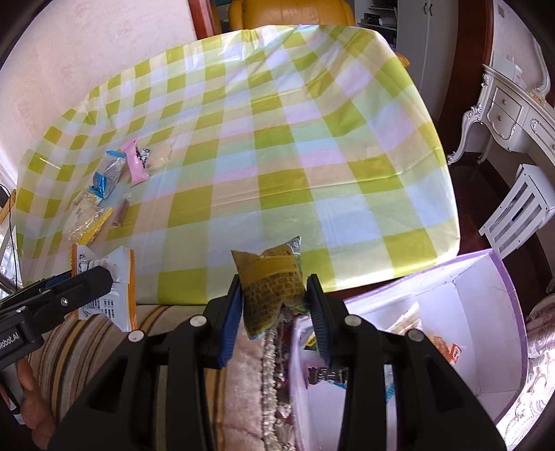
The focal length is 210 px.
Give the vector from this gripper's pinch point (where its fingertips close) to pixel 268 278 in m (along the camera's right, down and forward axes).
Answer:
(-0.005, -0.012, -0.028)

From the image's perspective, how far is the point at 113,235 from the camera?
23.4 centimetres

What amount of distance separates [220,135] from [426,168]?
1.013ft

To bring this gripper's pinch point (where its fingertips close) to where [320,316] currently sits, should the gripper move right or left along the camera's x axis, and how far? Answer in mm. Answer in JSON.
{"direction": "right", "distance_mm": 18}

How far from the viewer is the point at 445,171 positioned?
7.10 inches

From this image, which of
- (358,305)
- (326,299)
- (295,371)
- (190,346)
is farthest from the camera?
(358,305)

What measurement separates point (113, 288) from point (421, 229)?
276mm

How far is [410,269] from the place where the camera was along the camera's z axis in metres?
0.174

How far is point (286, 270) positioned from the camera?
102 millimetres

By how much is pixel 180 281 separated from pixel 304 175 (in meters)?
0.179

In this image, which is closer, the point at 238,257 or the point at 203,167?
the point at 238,257

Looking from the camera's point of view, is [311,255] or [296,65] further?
[296,65]

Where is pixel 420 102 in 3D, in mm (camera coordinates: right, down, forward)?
(180, -158, 189)

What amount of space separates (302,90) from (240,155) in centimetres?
20.1

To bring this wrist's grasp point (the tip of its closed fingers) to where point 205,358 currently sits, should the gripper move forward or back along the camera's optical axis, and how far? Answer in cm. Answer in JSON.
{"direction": "back", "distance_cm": 6.5}

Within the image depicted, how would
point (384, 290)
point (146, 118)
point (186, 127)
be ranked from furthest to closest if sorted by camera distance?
point (146, 118), point (186, 127), point (384, 290)

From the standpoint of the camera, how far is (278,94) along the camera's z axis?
1.174 ft

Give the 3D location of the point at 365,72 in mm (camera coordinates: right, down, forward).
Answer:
(135, -238, 242)

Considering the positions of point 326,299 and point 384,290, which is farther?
point 384,290

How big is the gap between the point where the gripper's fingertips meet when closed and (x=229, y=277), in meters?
0.072

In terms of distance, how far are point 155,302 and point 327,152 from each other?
10.71 inches

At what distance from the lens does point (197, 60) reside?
1.402 ft

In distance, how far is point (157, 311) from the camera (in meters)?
0.164

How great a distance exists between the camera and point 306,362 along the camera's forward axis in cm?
24.0

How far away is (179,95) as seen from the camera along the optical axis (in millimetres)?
435

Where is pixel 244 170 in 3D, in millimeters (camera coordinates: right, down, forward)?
(-41, -74, 264)

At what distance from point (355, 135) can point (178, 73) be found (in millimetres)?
523
